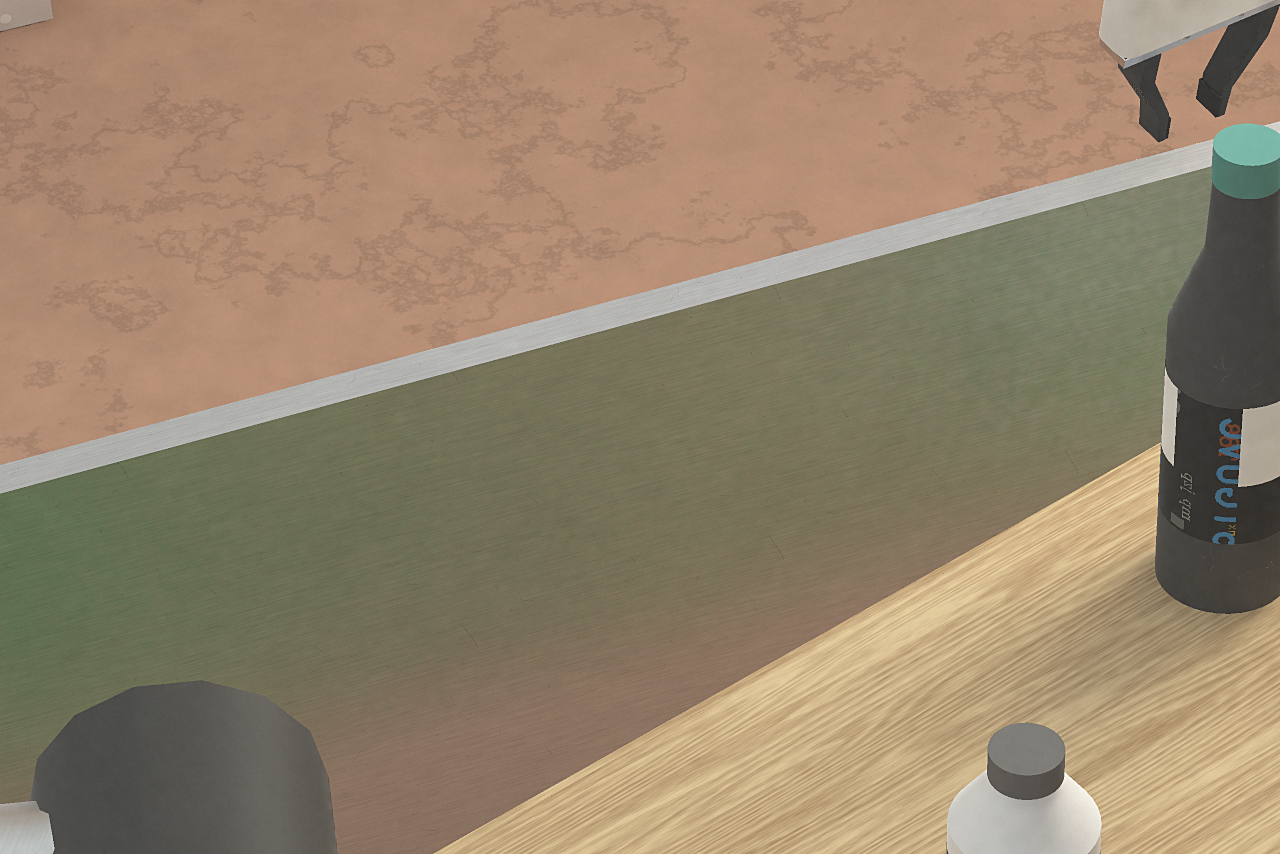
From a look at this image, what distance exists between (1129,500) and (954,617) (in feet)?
0.373

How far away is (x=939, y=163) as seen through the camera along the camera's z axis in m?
4.046

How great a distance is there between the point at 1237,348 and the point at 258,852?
0.654 metres

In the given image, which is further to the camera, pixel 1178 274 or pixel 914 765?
pixel 1178 274

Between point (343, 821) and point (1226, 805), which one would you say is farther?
point (343, 821)

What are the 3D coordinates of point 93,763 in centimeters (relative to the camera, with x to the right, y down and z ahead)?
(-17.5, 10.8, 152.7)

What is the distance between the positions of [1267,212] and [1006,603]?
23.0 cm

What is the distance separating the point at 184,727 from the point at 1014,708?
1.986 feet

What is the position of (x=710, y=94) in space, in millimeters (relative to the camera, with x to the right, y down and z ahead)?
(61, -288, 4135)

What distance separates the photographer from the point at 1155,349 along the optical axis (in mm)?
2411

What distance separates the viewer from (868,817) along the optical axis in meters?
2.000

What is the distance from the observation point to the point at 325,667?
7.612 feet

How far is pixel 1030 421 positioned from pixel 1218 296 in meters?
0.411

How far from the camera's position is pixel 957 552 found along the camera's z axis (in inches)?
96.12

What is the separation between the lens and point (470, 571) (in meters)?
2.320

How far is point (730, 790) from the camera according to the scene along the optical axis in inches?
79.35

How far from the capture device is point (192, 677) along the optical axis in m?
2.291

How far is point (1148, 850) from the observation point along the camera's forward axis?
77.96 inches

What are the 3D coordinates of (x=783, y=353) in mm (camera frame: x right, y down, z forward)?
(70, -36, 2315)

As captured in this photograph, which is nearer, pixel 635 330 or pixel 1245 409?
pixel 1245 409

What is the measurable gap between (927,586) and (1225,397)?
0.174 meters
